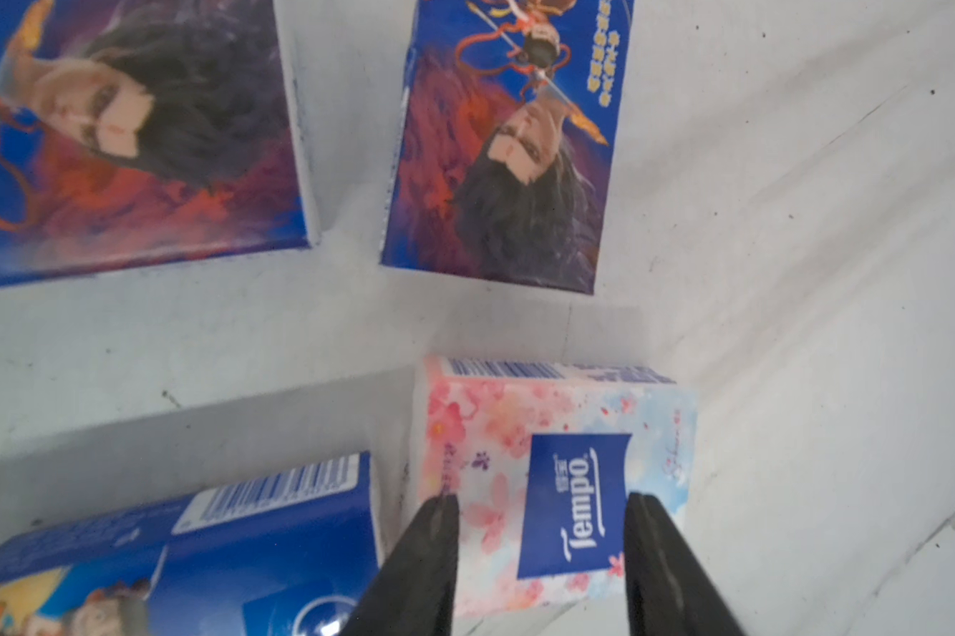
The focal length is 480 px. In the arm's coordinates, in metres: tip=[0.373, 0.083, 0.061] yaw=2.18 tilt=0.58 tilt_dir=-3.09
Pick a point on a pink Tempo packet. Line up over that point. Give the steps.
Pink Tempo packet: pixel (542, 407)
Where the gripper would land: (523, 486)
Offset right in the image ≈ 0.004 m
Offset up in the image ≈ 0.017 m
Image right, in the arm's axes = (cos(yaw), sin(yaw)) = (cos(2.18), sin(2.18)) = (-0.572, 0.820)
Image up, in the arm's axes = (-sin(yaw), cos(yaw)) = (-0.820, -0.572)
Move = offset right · image right + offset up · image up = 0.004 · (-0.572, 0.820) + 0.017 · (-0.820, -0.572) = (-0.016, -0.006) m
Target = tip + move = (0.373, 0.083) + (-0.016, -0.006) = (0.357, 0.077) m
Length of the move = √((-0.016)² + (-0.006)²) = 0.017 m
Lined up before moving (within 0.02 m)? 0.017 < 0.02, so yes
